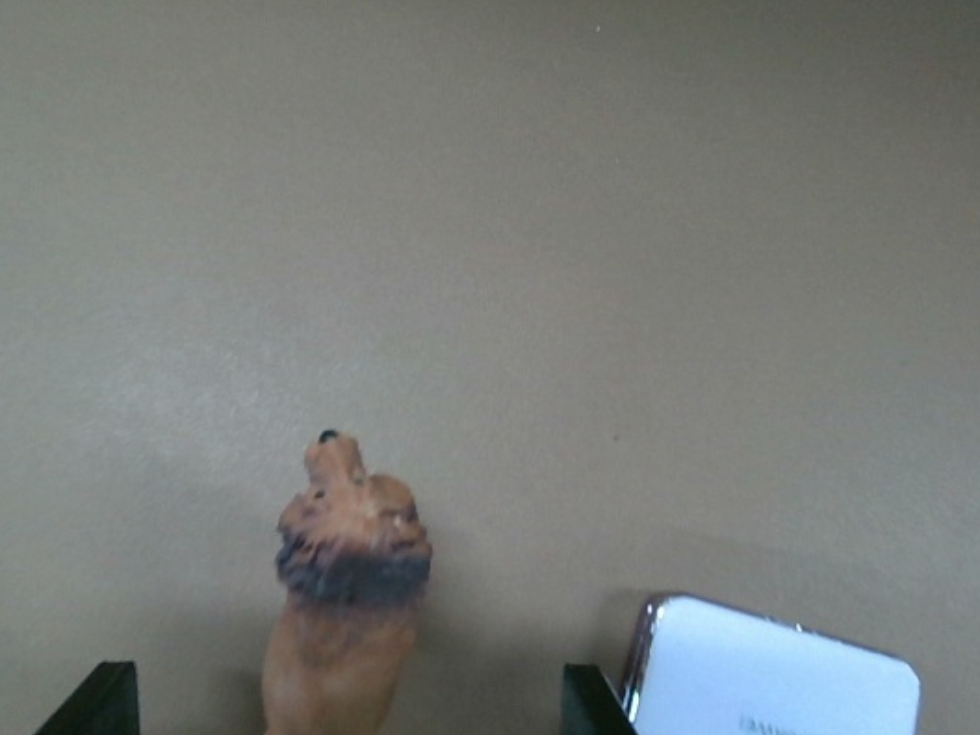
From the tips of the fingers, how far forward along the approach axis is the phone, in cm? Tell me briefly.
Approx. 3.1 cm.
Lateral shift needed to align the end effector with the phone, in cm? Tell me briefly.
Roughly 11.8 cm to the right.
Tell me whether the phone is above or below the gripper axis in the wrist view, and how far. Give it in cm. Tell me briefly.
That's 2.3 cm down, gripper frame.
